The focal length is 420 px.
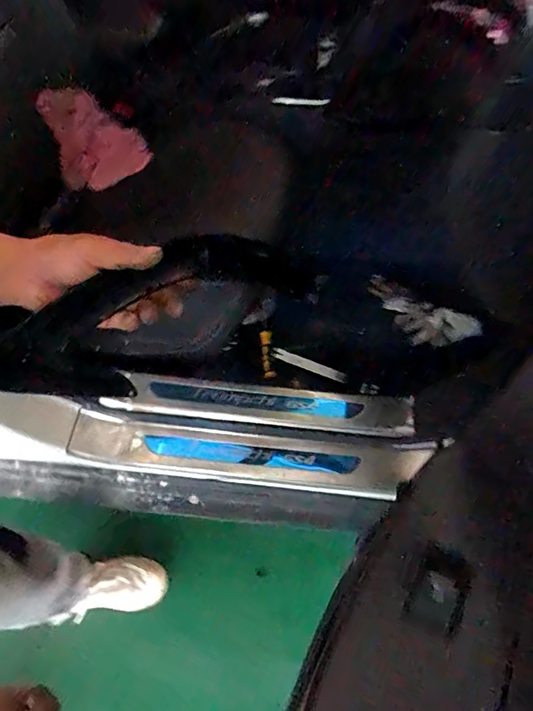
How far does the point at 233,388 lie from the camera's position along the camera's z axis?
2.651ft

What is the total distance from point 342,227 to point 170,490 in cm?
62.3

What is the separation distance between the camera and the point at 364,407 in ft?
2.622

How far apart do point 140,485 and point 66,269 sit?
54.0 cm

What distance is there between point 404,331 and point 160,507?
567mm

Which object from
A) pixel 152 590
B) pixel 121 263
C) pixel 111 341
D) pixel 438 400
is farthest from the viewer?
pixel 152 590

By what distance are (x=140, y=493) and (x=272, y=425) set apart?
28.9 cm

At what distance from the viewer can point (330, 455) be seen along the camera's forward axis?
783mm

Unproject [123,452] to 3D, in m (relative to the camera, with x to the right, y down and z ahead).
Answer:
(-0.260, 0.176, 0.767)

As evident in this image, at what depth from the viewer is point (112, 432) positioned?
78.1cm

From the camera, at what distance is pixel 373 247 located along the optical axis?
376mm

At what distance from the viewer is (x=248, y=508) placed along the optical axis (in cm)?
81.1

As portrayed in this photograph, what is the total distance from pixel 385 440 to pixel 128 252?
0.572m

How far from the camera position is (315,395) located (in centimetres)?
80.2

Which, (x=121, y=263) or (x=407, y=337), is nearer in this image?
(x=121, y=263)

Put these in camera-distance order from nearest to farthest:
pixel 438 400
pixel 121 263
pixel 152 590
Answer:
pixel 121 263
pixel 438 400
pixel 152 590

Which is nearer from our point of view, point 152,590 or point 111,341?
point 111,341

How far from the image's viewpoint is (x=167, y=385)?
789 mm

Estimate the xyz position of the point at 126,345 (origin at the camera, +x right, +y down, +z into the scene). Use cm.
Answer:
(-25.7, -1.9, 77.1)

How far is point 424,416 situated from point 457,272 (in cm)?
51.2

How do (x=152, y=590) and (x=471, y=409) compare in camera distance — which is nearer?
(x=471, y=409)

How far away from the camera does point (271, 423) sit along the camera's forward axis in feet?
2.571

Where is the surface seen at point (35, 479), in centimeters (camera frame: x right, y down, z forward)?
(-44.4, 23.7, 80.9)
